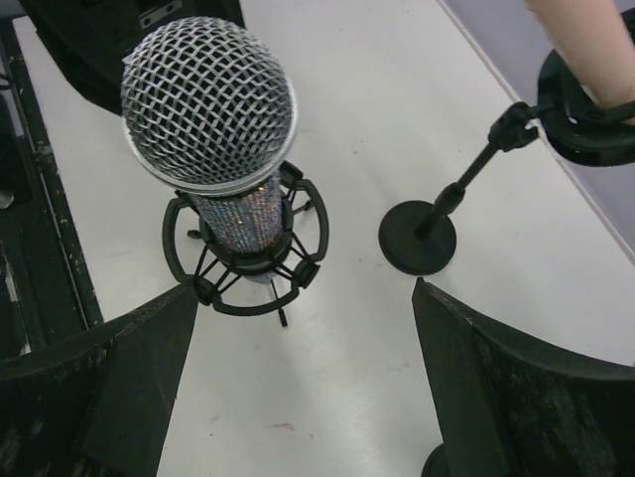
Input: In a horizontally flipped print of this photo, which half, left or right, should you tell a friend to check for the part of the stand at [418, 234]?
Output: left
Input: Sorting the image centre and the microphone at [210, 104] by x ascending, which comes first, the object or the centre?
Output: the object
